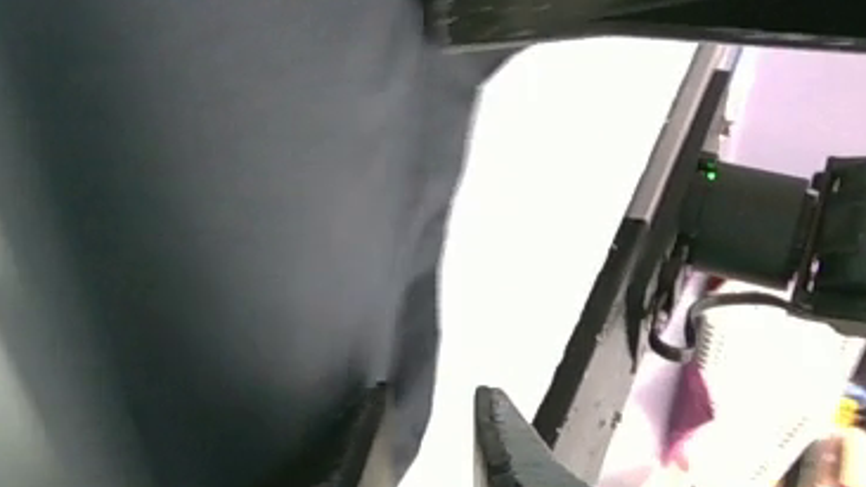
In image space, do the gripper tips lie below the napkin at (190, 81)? Yes.
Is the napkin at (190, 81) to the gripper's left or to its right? Left.
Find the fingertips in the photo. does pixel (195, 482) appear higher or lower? Lower.
